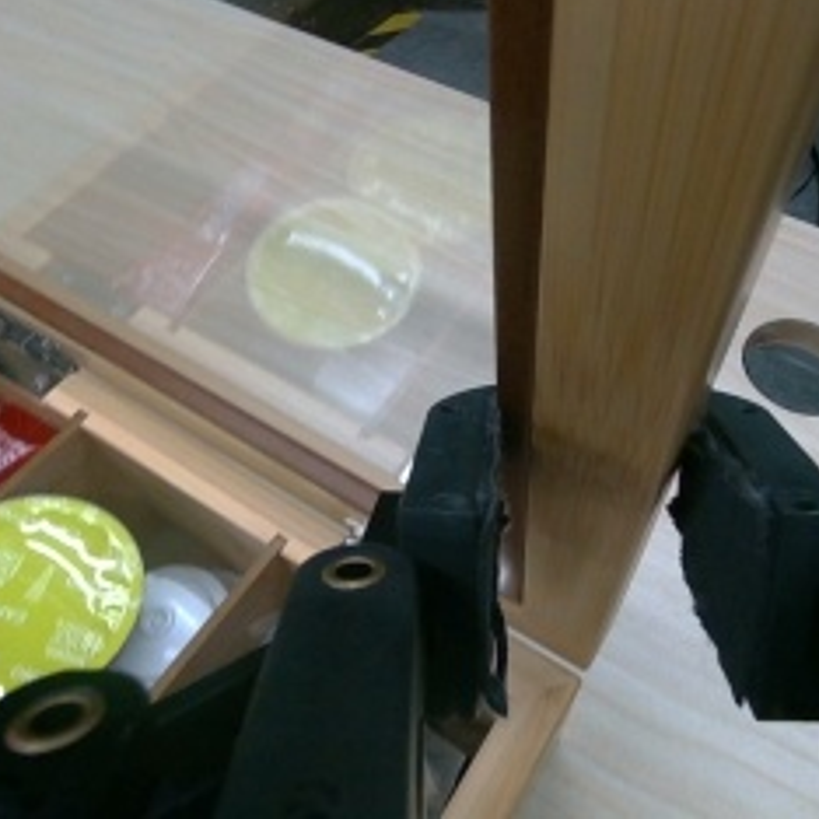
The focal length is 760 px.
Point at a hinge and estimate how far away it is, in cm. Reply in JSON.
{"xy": [8, 344], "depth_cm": 21.9}
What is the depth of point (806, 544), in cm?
7.3
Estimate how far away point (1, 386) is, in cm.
22.5
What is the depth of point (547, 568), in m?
0.13
